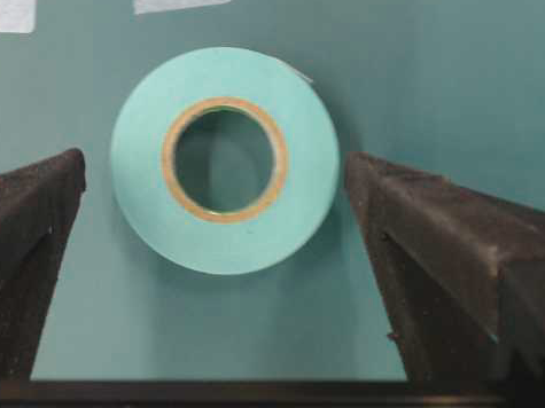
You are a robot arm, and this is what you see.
Q: the tape at (201, 81) how wide
A: Something like 54 mm.
